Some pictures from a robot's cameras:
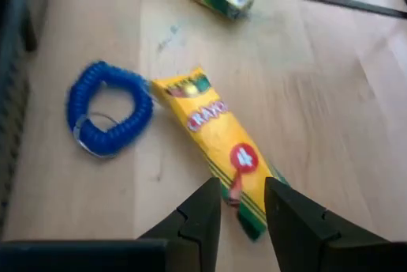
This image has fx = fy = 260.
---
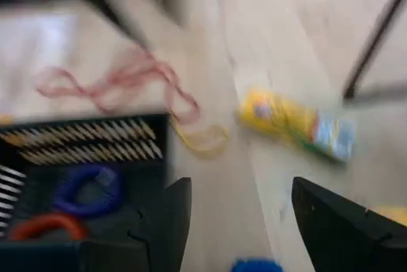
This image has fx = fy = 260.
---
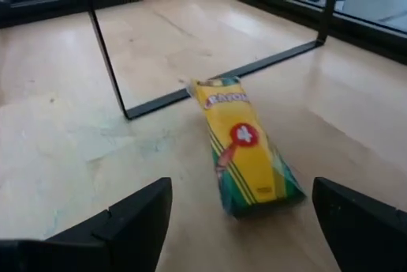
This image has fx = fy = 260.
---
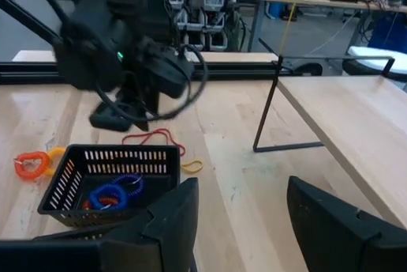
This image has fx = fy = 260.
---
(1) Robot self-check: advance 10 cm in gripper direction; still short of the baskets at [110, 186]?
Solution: yes
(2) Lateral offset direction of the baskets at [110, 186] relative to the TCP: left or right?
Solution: left
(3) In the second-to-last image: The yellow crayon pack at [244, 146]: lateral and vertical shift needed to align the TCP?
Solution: right 0.2 cm, then up 1.2 cm
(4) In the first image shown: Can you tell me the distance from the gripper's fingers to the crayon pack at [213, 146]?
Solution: 2.6 cm
